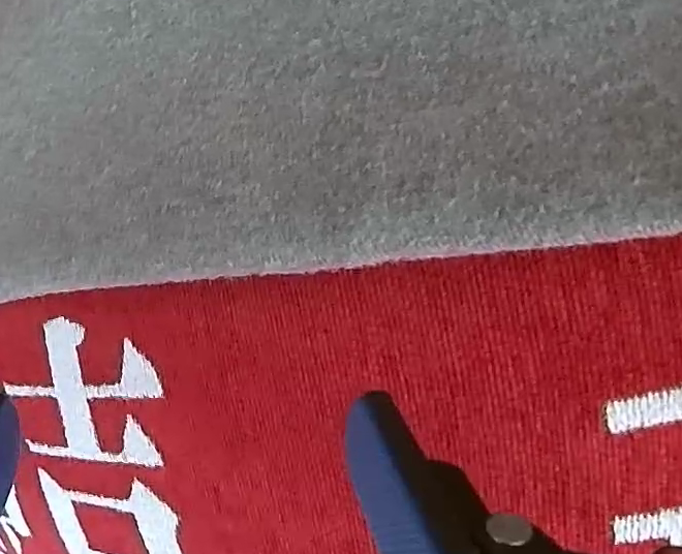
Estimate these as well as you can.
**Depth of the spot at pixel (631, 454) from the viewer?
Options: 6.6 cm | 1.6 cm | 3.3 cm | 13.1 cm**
13.1 cm

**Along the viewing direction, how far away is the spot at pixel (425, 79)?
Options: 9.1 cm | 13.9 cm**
13.9 cm

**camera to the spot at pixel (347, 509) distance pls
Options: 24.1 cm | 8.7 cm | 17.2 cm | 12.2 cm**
17.2 cm

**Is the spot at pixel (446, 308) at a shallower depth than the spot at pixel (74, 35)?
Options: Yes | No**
Yes

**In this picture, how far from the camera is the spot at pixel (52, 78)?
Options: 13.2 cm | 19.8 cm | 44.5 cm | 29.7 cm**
19.8 cm

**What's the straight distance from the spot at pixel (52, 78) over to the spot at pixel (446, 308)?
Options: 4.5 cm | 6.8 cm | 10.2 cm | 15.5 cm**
15.5 cm

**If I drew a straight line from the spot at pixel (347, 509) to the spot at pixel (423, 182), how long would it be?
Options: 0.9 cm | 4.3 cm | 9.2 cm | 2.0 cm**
9.2 cm

